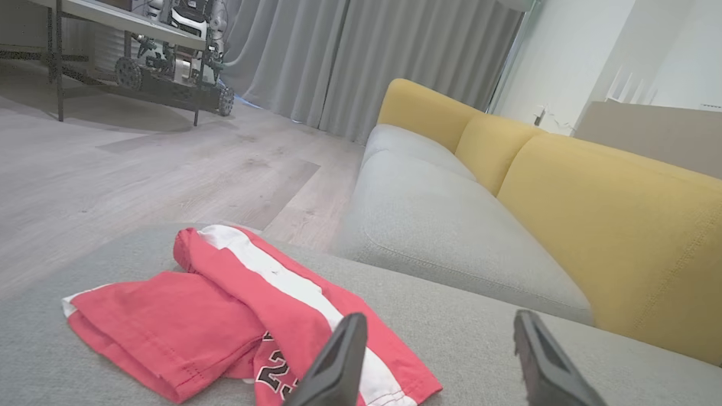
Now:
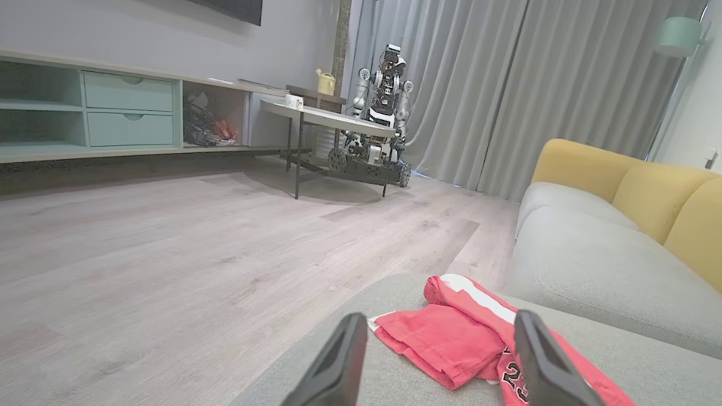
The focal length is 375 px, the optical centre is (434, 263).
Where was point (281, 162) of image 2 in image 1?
[42, 70]
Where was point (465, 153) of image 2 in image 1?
[304, 84]
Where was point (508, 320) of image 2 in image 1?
[283, 290]
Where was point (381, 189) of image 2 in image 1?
[192, 116]
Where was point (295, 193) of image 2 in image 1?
[59, 114]
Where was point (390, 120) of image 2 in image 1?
[201, 28]
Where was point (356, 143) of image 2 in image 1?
[157, 54]
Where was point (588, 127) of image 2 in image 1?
[434, 71]
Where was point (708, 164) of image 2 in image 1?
[537, 121]
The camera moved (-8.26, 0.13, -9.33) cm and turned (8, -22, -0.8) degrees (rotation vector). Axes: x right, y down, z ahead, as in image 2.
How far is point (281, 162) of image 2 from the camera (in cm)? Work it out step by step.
In image 1: (42, 70)
Lens distortion: too large to triangulate
Estimated depth ≈ 285.7 cm
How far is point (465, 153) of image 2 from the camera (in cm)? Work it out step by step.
In image 1: (304, 84)
Lens distortion: small
Corrected for the turn = (304, 84) rotated by (-8, 22, 0.8) degrees = (458, 152)
Disparity in x = 458 - 465 = -7 px, too small to triangulate
Estimated depth ≈ 358.9 cm
